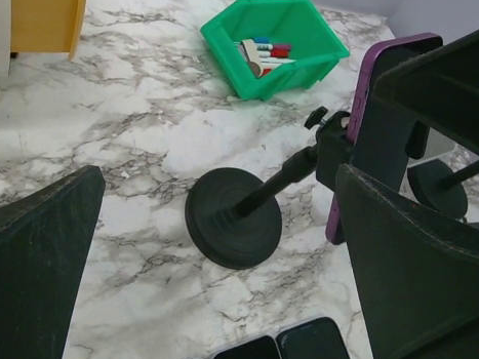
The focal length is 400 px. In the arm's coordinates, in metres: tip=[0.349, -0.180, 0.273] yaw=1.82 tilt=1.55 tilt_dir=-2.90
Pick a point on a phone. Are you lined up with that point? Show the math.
Phone: at (314, 342)
Where the gripper would land if lowered straight down: (90, 322)
Gap right in the picture ≈ 0.216 m
Gap up in the picture ≈ 0.000 m
Picture right, in the arm's axes = (cos(yaw), sin(yaw)) = (cos(1.82), sin(1.82)) = (-0.247, 0.969)
Picture up, in the arm's axes = (-sin(yaw), cos(yaw)) = (-0.969, -0.247)
Move = gap right · picture right + gap up · picture up = 0.216 · (-0.247, 0.969) + 0.000 · (-0.969, -0.247) = (-0.053, 0.209) m
Target = tip + move = (0.349, -0.180) + (-0.053, 0.209) = (0.296, 0.029) m
Distance to move = √((-0.053)² + 0.209²) = 0.216 m
Lined up (within 0.02 m)? 0.216 ≥ 0.02, so no
